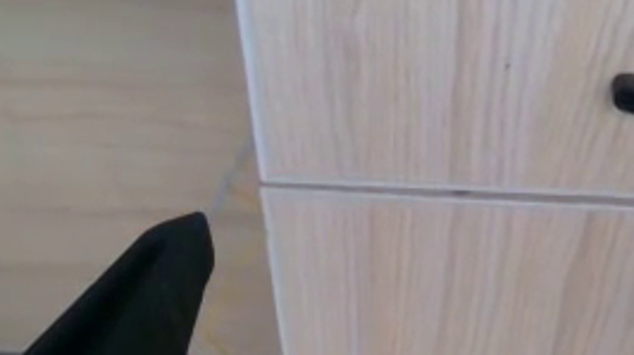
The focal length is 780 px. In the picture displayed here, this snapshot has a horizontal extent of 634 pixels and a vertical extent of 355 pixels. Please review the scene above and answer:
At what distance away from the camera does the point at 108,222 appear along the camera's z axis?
3.901ft

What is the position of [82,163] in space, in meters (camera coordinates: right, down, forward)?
(-0.293, -0.013, 1.124)

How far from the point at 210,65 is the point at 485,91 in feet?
2.269

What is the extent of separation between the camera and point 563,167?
0.354m

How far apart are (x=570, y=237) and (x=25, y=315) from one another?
3.758ft

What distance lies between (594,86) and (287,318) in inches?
8.46

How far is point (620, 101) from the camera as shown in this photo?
0.316 meters

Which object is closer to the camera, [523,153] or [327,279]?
[523,153]

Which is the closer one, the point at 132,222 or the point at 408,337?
the point at 408,337

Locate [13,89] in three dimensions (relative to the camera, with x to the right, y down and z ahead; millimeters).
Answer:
(-351, -99, 1063)

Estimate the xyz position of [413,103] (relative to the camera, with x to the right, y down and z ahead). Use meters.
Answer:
(0.042, -0.030, 0.343)

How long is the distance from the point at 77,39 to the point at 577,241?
2.478ft

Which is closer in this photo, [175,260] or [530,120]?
[175,260]

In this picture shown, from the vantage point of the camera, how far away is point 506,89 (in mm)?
332

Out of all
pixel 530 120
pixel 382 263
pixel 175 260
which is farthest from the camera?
pixel 382 263

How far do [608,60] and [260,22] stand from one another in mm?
138

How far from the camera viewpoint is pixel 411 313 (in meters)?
0.434

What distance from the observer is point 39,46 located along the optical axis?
3.337ft

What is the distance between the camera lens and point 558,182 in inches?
14.17

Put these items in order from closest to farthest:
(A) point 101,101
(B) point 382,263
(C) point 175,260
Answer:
(C) point 175,260 → (B) point 382,263 → (A) point 101,101

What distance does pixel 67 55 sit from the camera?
1018mm

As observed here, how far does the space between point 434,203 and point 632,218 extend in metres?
0.096

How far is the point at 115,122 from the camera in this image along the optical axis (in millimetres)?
1072
